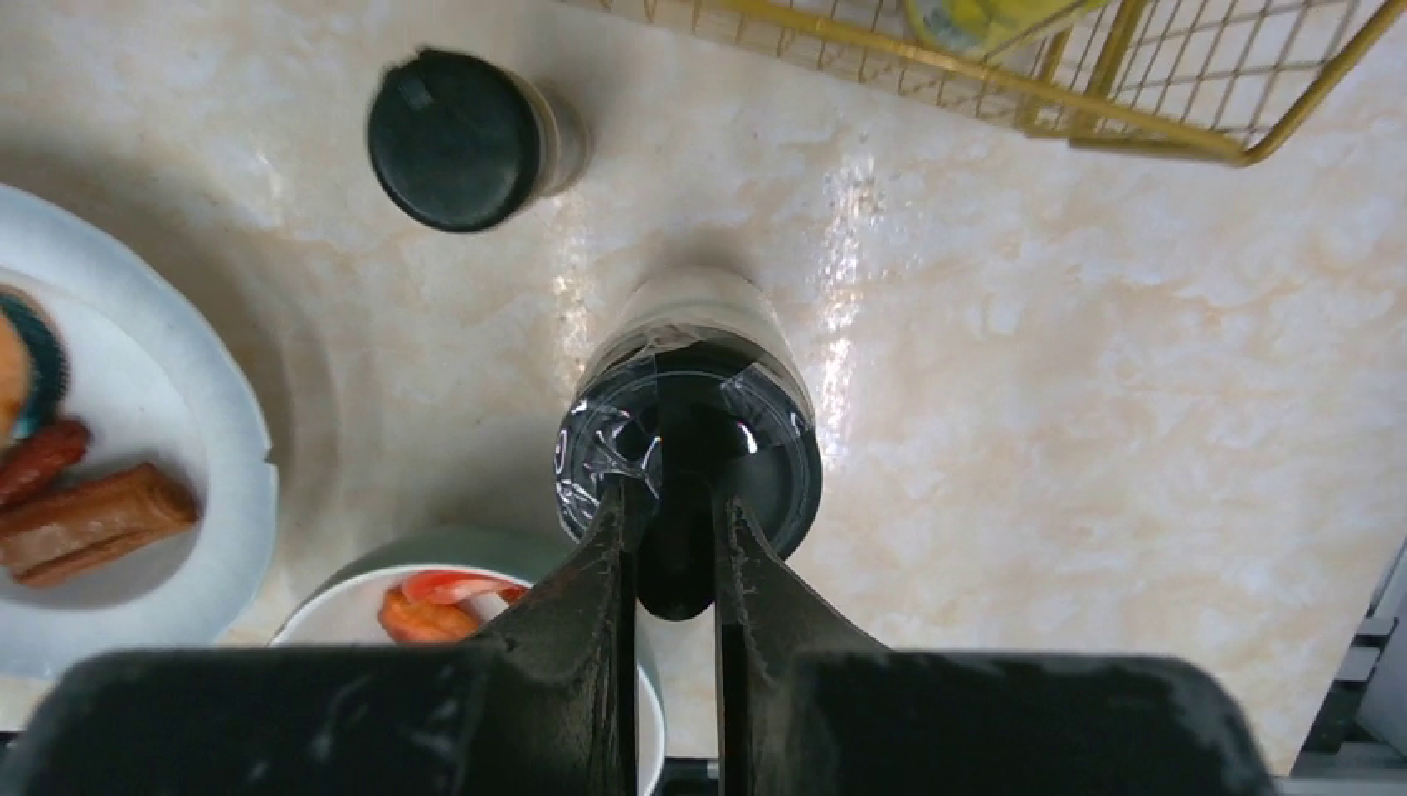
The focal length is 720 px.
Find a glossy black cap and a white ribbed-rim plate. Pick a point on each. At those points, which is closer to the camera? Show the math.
Glossy black cap: pixel (452, 125), depth ≈ 16.5 cm
White ribbed-rim plate: pixel (143, 339), depth ≈ 25.3 cm
Comparison: 16.5 < 25.3
Answer: glossy black cap
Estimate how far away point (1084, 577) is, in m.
0.337
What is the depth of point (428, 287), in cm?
28.4
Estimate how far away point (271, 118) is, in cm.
26.0
